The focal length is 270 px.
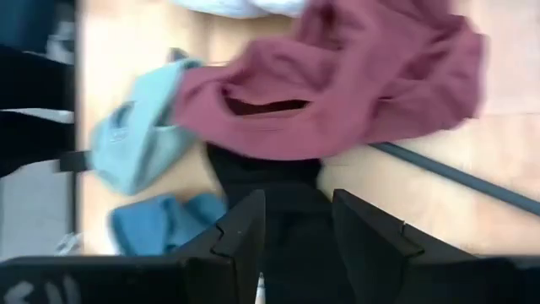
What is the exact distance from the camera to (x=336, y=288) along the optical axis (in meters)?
0.215

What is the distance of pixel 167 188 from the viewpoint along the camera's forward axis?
305 millimetres

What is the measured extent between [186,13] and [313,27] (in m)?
0.170

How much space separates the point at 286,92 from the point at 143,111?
0.151 m

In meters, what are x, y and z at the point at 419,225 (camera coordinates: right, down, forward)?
(0.127, 0.061, 0.230)

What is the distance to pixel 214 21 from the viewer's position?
0.291 meters

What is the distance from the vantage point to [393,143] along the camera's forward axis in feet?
0.778

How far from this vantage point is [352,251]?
86mm

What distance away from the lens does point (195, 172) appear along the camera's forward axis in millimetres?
294

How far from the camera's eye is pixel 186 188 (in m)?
0.298

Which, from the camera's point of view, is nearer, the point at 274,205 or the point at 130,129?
the point at 274,205

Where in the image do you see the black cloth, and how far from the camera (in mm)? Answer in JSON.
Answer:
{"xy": [290, 190], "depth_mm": 209}

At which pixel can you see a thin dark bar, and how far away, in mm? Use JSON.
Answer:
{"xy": [456, 172], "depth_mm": 219}

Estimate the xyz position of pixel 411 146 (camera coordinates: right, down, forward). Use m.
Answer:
(0.121, -0.006, 0.233)

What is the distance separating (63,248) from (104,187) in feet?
0.312

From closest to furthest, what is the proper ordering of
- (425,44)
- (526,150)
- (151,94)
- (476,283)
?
1. (476,283)
2. (425,44)
3. (526,150)
4. (151,94)

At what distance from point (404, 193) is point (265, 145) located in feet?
0.436

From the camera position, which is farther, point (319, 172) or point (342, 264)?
point (319, 172)

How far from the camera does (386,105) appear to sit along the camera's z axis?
0.204m
